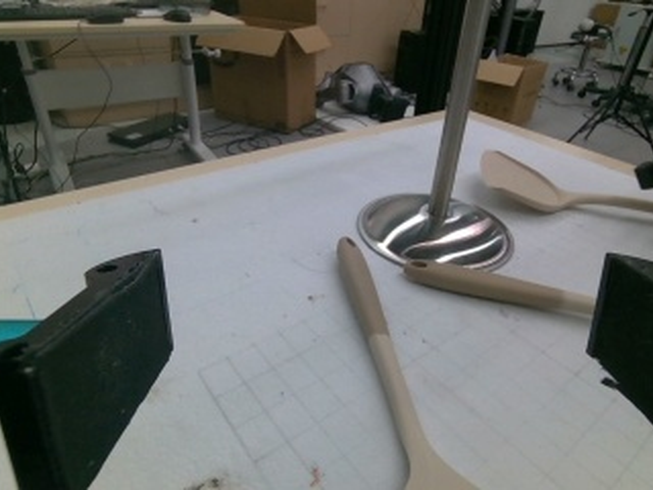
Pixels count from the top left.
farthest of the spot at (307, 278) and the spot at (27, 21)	The spot at (27, 21)
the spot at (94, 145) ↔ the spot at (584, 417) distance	7.8 ft
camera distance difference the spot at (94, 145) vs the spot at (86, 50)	1.1 ft
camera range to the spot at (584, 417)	0.8 ft
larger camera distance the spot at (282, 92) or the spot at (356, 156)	The spot at (282, 92)
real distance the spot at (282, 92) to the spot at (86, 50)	2.9 ft
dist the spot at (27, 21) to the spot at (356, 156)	4.2 ft
